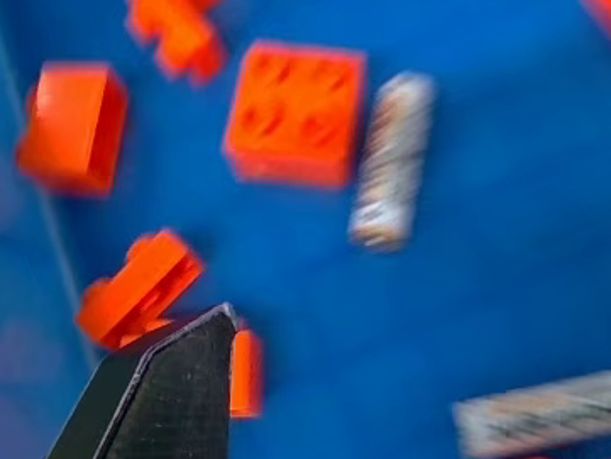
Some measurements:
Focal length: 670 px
Work out which of the spot at (x=185, y=329) and the spot at (x=126, y=55) is closer to the camera.
=> The spot at (x=185, y=329).
How far is the spot at (x=198, y=353) from me, looking through this camera, in cm? Roughly is fine.
=> 9 cm.
Camera-wise, the spot at (x=439, y=27) or the spot at (x=131, y=298), which is closer?
=> The spot at (x=131, y=298).
Give the depth of the spot at (x=493, y=7) relative to the camera. Use cm. Roughly is fine.
=> 21 cm.
